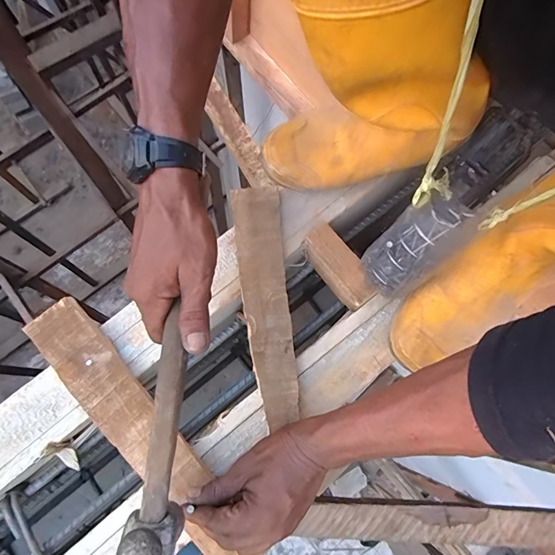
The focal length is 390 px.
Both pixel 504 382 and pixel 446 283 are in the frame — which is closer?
pixel 504 382

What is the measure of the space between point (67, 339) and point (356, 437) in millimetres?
309

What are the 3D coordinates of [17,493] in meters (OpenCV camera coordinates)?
(-0.282, 0.234, 0.401)

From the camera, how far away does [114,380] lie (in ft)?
1.308

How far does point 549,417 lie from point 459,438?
0.196ft

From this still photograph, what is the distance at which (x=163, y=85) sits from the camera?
0.298 metres

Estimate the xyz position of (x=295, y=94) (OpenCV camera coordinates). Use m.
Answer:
(0.042, -0.442, 0.995)

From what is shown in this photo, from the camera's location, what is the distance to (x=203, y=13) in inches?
12.15

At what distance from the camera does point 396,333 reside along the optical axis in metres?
0.419

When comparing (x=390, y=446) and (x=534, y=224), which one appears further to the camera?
(x=534, y=224)

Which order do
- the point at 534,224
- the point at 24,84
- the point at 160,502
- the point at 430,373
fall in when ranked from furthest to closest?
the point at 24,84, the point at 534,224, the point at 430,373, the point at 160,502

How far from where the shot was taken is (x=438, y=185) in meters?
0.353

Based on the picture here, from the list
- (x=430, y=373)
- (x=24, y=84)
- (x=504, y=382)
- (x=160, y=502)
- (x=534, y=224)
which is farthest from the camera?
(x=24, y=84)

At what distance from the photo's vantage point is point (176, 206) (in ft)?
1.011

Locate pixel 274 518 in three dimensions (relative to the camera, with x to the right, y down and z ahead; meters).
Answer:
(-0.003, 0.200, 0.309)

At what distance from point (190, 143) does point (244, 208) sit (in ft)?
0.491

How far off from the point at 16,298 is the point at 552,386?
2068mm

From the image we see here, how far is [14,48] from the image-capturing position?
1.245m

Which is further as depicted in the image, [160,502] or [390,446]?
[390,446]

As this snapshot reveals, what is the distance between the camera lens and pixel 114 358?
1.333 feet

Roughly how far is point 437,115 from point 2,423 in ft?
1.750

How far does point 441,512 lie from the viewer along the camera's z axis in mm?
703
